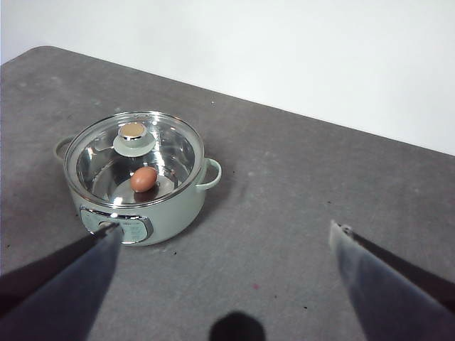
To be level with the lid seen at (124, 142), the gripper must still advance 386 mm.
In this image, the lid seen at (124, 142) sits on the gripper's left.
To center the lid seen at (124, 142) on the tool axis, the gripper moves 176 mm to the left and 75 mm down.
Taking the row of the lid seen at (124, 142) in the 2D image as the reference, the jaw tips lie below it.
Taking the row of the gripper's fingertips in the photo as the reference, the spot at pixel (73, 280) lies below it.
